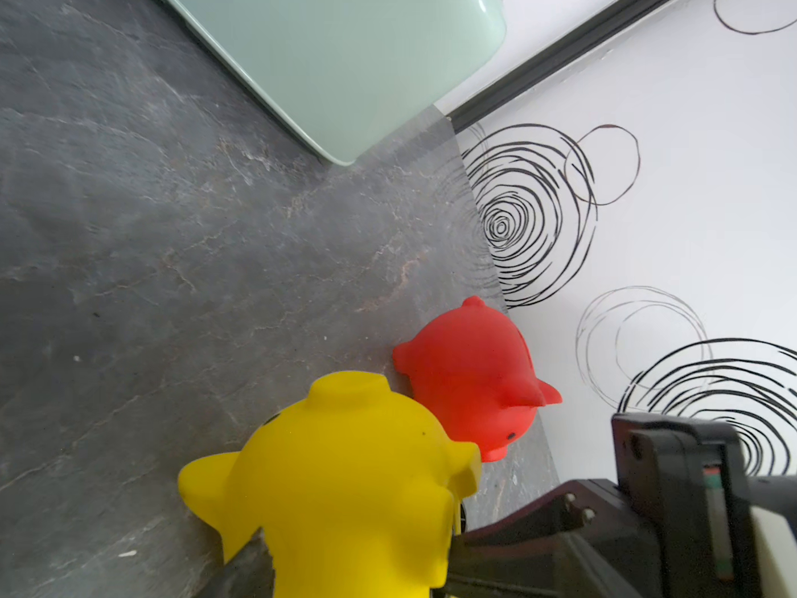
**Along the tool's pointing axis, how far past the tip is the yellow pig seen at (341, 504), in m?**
0.023 m

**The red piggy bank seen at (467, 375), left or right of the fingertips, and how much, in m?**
0.041 m right

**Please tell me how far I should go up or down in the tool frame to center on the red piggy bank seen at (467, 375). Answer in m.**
0.068 m down

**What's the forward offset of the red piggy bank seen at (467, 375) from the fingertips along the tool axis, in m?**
0.176 m

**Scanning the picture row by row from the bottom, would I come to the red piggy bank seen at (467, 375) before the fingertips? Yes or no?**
no

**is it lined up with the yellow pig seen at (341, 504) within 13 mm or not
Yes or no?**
no

